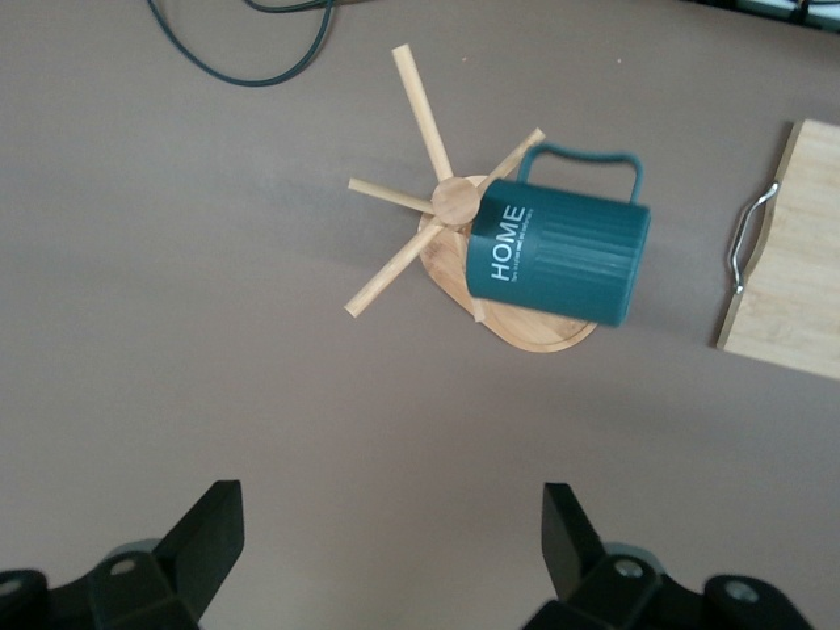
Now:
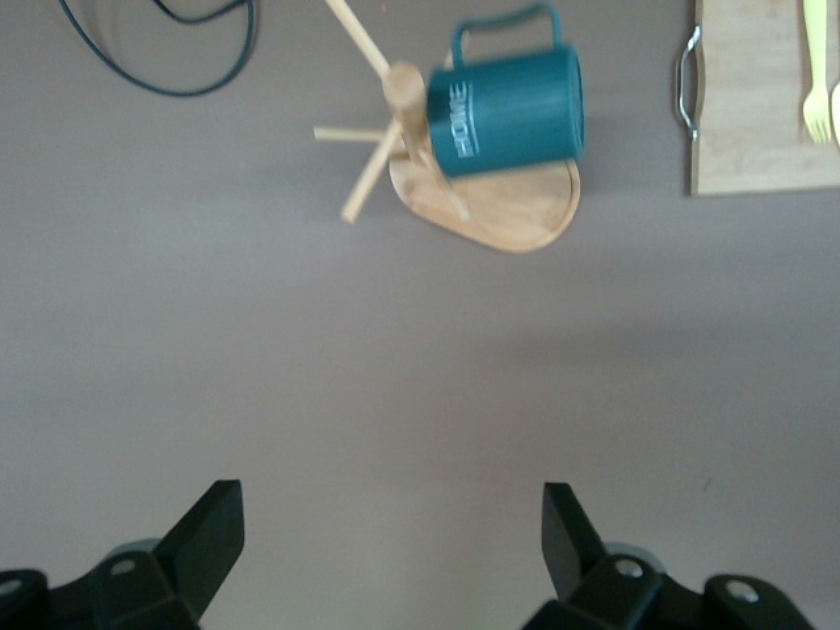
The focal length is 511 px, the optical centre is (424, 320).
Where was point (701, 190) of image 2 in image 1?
[727, 346]
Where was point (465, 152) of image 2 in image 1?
[500, 276]
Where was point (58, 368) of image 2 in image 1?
[10, 315]
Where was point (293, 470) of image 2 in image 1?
hidden
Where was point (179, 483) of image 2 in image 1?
[101, 471]
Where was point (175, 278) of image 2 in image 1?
[162, 263]
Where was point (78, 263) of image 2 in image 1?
[65, 215]
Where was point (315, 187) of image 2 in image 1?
[336, 217]
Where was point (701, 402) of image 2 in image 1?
[660, 554]
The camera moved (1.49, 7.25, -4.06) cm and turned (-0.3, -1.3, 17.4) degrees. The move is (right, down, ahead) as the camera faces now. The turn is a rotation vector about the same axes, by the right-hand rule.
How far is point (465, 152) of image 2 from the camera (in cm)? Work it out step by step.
Same point in image 1: (500, 276)
Lens distortion: small
With the camera's turn undone = (500, 276) rotated by (0.3, 1.3, -17.4) degrees = (495, 251)
Parallax in y = 251 − 152 = 99 px
Pixels from centre = 251 − 320 = -69 px
Depth = (focal length × move down − pixels from centre × move ahead) / parallax = (511 × 7.25 − (-69) × (-4.06)) / 99 = (3704.75 − 280.14) / 99 = 3424.61 / 99 = 34.6 cm
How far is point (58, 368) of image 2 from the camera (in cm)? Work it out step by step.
Same point in image 1: (10, 315)
Lens distortion: small
With the camera's turn undone = (10, 315) rotated by (0.3, 1.3, -17.4) degrees = (46, 433)
Parallax in y = 433 − 368 = 65 px
Pixels from centre = 433 − 320 = 113 px
Depth = (focal length × move down − pixels from centre × move ahead) / parallax = (511 × 7.25 − 113 × (-4.06)) / 65 = (3704.75 − (-458.78)) / 65 = 4163.53 / 65 = 64.1 cm
